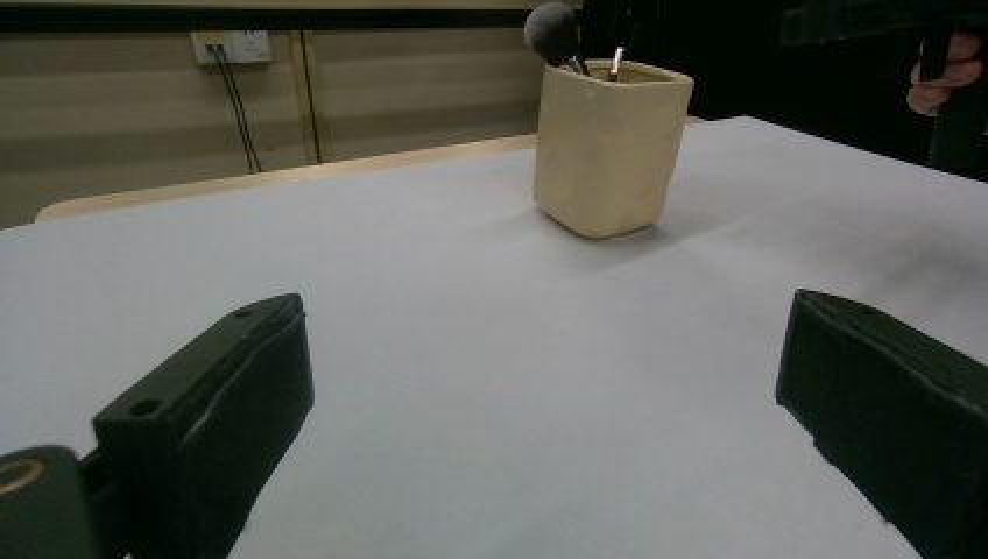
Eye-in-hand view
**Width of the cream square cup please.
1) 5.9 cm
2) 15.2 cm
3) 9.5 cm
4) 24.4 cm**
3

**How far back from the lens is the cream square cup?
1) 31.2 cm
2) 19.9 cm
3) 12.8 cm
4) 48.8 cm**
1

